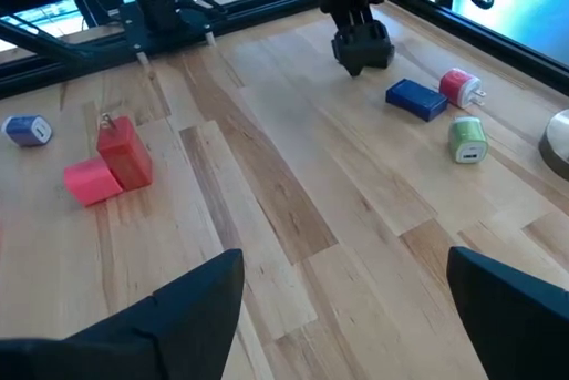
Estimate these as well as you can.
Q1. Ignore everything else; how wide is the red block located at (121, 149)? (in cm)
A1. 3.8 cm

Q2. Next: overall length of the red block located at (121, 149). (in cm)
A2. 6.7 cm

Q3. Give me the direct distance from the red block located at (121, 149) to the blue block located at (409, 95). (in cm)
A3. 30.0 cm

Q4. Identify the one closer to the camera: the blue block located at (409, 95) or the red block located at (121, 149).
A4. the red block

